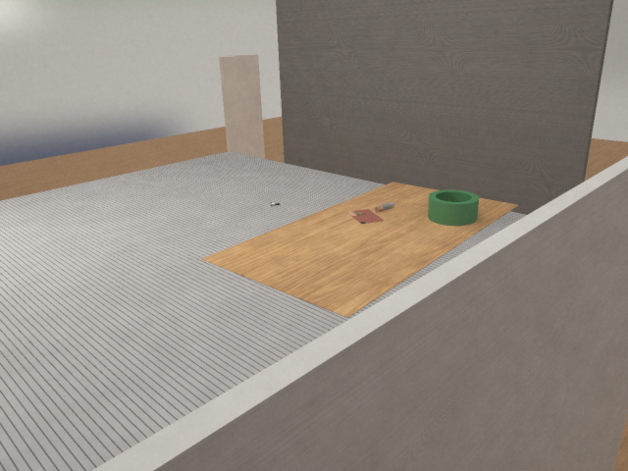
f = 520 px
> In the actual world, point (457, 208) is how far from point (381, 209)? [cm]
18.0
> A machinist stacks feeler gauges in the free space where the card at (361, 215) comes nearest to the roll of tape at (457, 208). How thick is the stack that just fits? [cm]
9.8
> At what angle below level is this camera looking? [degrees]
21
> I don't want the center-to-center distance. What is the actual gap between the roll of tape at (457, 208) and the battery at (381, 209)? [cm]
8.6
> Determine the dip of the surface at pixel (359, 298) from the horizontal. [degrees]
0
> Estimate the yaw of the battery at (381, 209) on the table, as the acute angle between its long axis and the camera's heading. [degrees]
53
